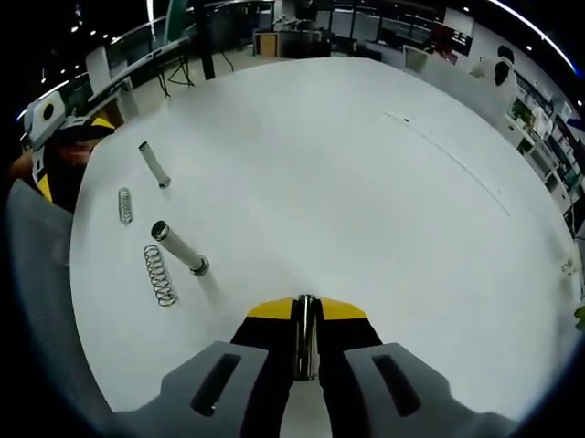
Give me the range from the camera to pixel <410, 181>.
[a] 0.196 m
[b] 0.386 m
a
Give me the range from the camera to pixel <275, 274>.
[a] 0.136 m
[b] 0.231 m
a
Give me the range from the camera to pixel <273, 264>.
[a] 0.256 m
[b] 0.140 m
b
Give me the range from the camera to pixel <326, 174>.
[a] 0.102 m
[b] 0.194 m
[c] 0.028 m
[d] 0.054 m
b
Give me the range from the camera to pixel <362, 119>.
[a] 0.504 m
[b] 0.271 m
b
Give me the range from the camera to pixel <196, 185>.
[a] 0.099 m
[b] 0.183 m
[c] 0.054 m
b
